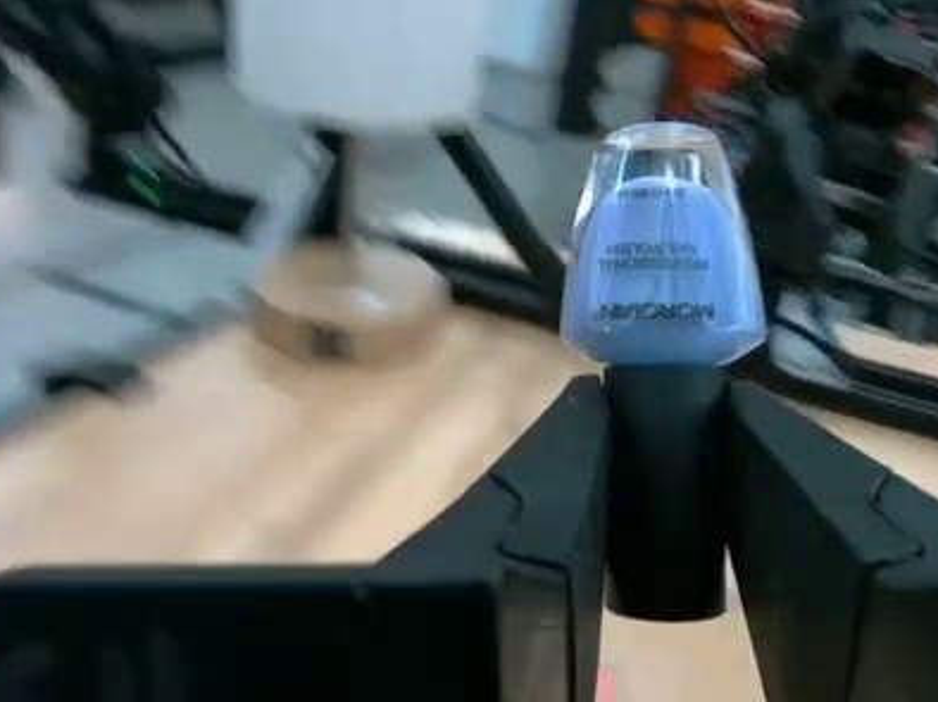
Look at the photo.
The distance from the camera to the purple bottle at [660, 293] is 0.092 metres.
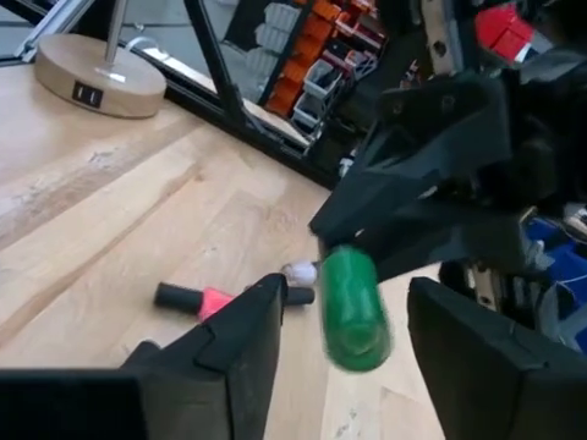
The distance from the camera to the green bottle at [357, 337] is 0.099 metres.
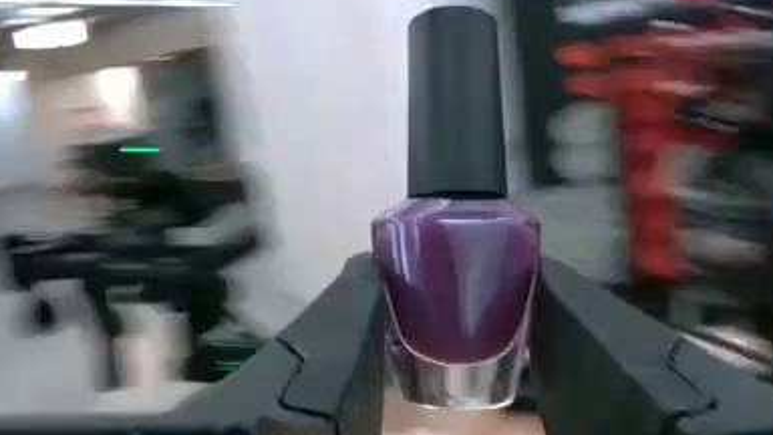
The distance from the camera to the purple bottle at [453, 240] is 0.093 metres.
